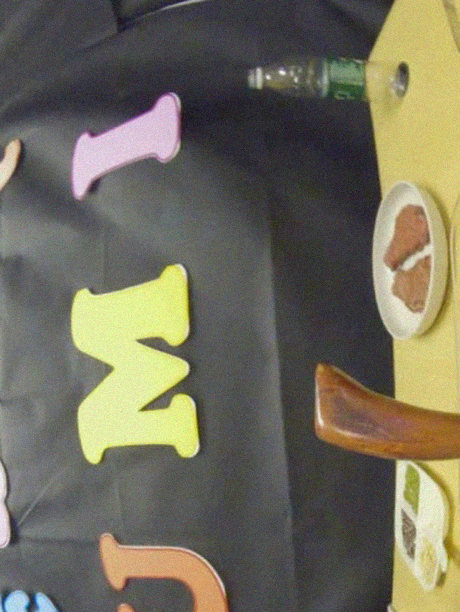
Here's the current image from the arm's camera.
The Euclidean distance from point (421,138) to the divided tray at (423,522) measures 478 millimetres.
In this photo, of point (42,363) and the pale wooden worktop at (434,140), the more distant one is point (42,363).
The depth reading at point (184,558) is 624 millimetres.
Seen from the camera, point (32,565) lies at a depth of 681 millimetres.
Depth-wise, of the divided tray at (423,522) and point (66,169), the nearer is the divided tray at (423,522).
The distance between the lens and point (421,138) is 407 millimetres.
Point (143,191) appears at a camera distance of 755 millimetres.
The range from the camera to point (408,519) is 420 millimetres.
